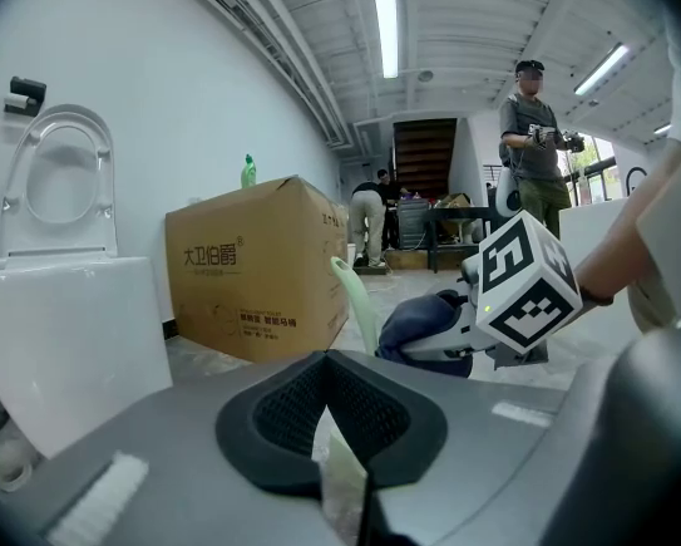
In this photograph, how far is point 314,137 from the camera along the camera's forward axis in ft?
8.265

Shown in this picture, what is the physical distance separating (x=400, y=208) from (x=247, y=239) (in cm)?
283.8

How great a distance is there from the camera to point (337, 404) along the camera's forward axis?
0.096 metres

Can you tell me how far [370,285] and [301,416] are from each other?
1.893m

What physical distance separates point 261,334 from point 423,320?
0.571m

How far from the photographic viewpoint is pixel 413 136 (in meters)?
3.040

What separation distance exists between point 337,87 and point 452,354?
3.351 m

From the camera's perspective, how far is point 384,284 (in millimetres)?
1958

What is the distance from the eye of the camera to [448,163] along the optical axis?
3.446m

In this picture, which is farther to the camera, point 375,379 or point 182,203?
point 182,203

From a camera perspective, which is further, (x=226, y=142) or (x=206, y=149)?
(x=226, y=142)

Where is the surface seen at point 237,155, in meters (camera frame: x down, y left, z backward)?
(-0.876, 0.763, -1.138)

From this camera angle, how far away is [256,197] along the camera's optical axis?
539mm

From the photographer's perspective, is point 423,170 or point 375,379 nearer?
point 375,379

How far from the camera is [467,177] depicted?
288.9 centimetres

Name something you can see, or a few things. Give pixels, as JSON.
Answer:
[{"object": "handle", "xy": [355, 301]}, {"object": "person", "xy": [536, 149]}]

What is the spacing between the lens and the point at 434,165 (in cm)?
353.0

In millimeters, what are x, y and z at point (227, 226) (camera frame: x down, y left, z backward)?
(-158, 391, -579)
